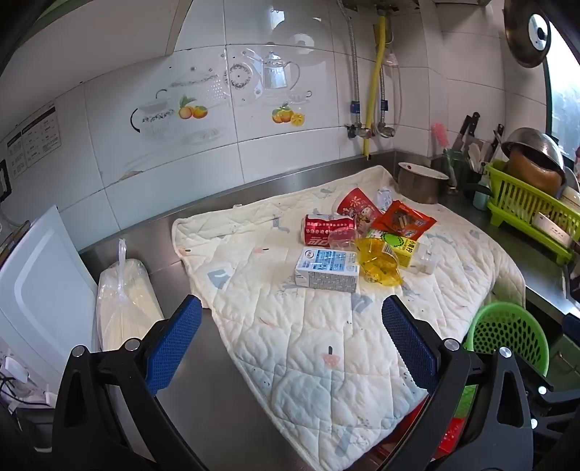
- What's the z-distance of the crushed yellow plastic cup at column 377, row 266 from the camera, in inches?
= 14.4
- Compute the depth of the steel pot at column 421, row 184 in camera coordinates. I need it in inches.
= 23.5
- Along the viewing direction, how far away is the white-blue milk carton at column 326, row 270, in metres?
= 0.362
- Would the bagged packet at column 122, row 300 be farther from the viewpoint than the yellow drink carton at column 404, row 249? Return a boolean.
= False
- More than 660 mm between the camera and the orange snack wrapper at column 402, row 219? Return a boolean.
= False
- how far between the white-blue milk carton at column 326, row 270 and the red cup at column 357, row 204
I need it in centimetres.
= 18.4
